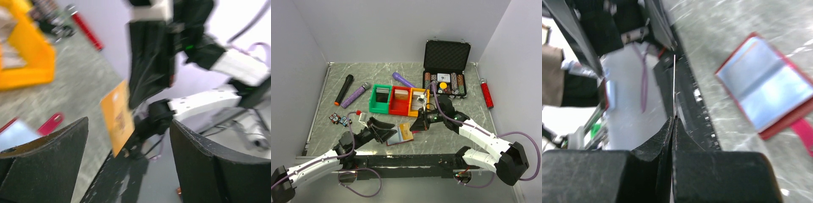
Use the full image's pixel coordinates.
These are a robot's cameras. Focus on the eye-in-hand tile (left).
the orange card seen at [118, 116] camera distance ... 20.1 centimeters.
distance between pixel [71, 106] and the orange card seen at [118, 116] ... 24.5 centimeters.
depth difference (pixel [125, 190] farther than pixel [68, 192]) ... 26.8 centimeters.
